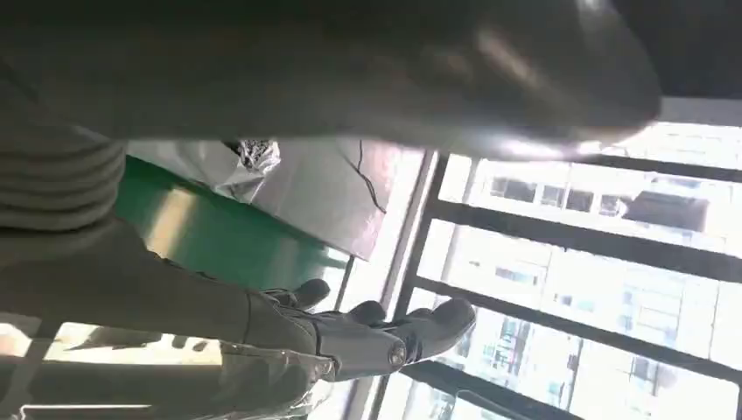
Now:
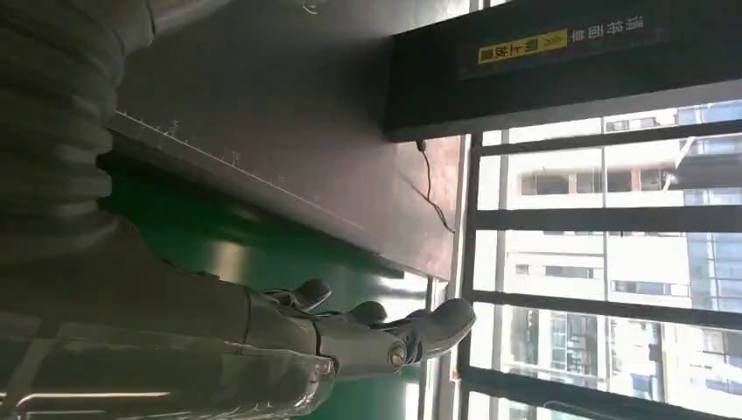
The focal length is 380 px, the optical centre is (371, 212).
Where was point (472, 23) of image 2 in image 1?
out of view
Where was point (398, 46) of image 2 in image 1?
out of view
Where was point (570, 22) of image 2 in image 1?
out of view
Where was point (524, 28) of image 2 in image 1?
out of view
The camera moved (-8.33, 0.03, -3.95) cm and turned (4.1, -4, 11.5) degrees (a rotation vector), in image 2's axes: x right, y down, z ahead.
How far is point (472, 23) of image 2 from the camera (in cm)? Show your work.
Same point in image 1: out of view, so can't triangulate
Depth by eye: about 45.0 cm
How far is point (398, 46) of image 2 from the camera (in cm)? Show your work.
Same point in image 1: out of view, so can't triangulate
Depth by eye: about 50.5 cm
